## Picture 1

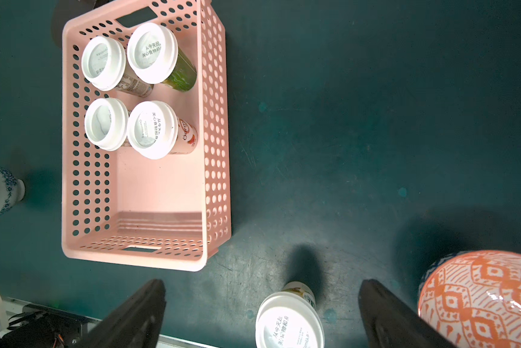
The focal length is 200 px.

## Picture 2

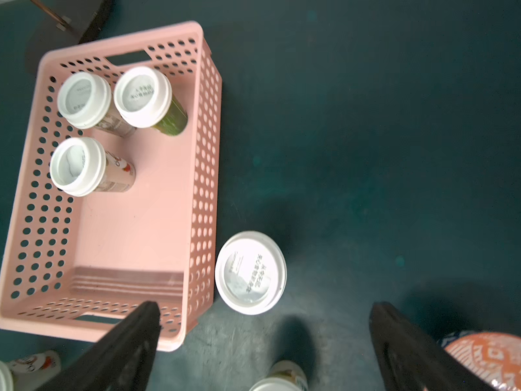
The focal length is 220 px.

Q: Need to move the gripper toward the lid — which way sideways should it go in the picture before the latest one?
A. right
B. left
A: B
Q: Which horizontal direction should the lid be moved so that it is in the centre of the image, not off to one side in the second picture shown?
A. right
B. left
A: A
